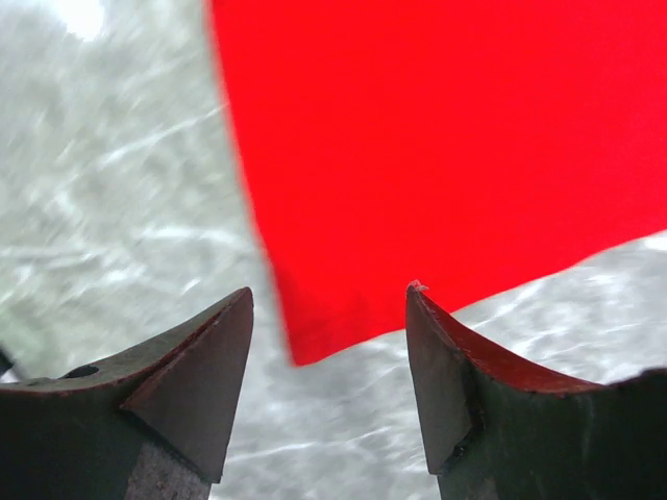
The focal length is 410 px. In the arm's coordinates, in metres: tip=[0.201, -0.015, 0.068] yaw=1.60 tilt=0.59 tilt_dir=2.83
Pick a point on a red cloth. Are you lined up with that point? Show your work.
Red cloth: at (469, 146)
Spot straight below the gripper: (306, 248)
Gap right in the image: about 0.082 m
Gap up in the image: about 0.048 m
Image right, in the arm's axes = (cos(yaw), sin(yaw)) = (cos(1.60), sin(1.60)) = (-0.029, 1.000)
Image up, in the arm's axes = (-sin(yaw), cos(yaw)) = (-1.000, -0.029)
Move = gap right * image right + gap up * image up = 0.082 * (-0.029, 1.000) + 0.048 * (-1.000, -0.029) = (-0.050, 0.081) m
Target = tip + move = (0.201, -0.015) + (-0.050, 0.081) = (0.151, 0.066) m
Length of the move = sqrt((-0.050)^2 + 0.081^2) = 0.095 m
Lined up (within 0.02 m)? 0.095 >= 0.02, so no
